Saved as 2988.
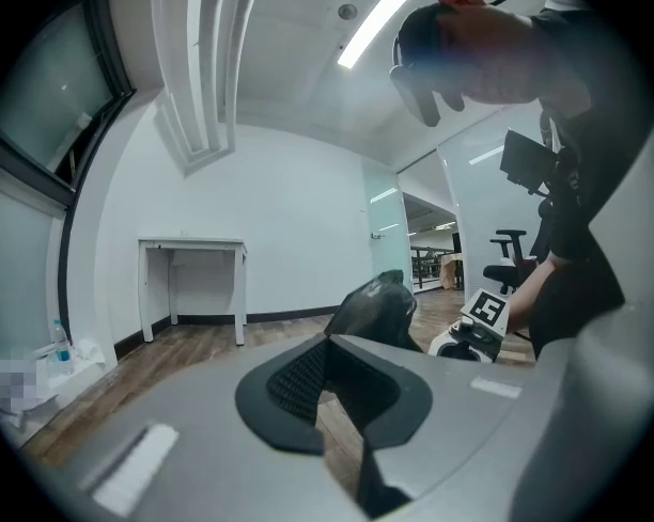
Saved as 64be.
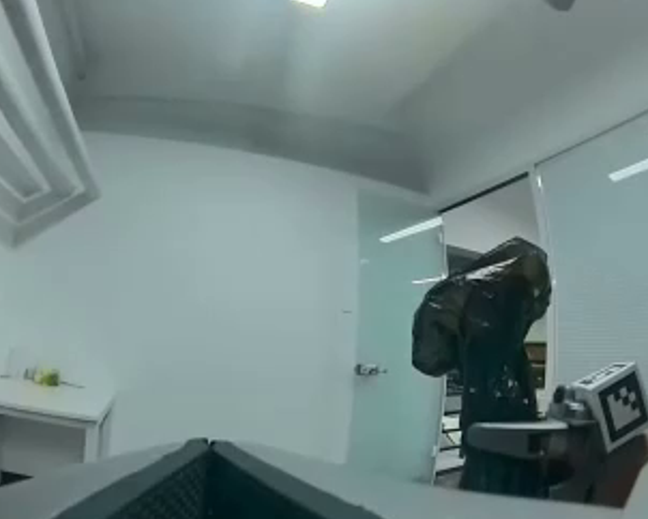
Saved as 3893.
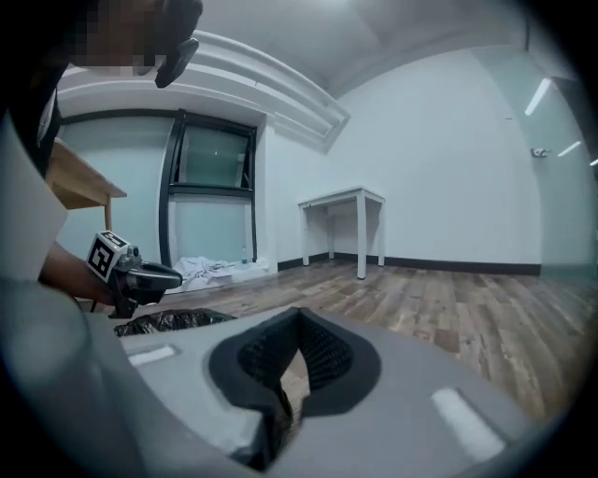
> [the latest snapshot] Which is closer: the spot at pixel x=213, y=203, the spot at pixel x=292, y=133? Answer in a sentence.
Out of the spot at pixel x=213, y=203 and the spot at pixel x=292, y=133, closest to the camera is the spot at pixel x=213, y=203.
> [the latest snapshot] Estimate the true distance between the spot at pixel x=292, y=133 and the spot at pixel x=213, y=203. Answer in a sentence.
As the crow flies, the spot at pixel x=292, y=133 to the spot at pixel x=213, y=203 is 139 cm.
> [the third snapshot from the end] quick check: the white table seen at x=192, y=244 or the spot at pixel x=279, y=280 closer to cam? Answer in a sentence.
The white table seen at x=192, y=244 and the spot at pixel x=279, y=280 differ in depth, and the closer of them is the white table seen at x=192, y=244.
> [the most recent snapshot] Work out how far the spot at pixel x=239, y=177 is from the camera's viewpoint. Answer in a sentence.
Relative to the camera, the spot at pixel x=239, y=177 sits at a depth of 170 cm.
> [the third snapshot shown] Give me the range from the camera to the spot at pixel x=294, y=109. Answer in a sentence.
In camera coordinates, the spot at pixel x=294, y=109 has a depth of 151 cm.
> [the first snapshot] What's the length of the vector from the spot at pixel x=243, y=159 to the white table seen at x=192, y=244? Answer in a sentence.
The direct distance between the spot at pixel x=243, y=159 and the white table seen at x=192, y=244 works out to 141 cm.
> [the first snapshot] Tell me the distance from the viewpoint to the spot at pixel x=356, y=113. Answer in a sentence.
The spot at pixel x=356, y=113 sits 234 cm from the camera.
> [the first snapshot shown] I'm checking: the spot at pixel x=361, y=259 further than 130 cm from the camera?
Yes.
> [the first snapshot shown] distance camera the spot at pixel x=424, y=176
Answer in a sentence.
The distance from the camera to the spot at pixel x=424, y=176 comes out to 297 cm.
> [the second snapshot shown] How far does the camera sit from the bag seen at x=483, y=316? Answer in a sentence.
The camera is separated from the bag seen at x=483, y=316 by 38 cm.
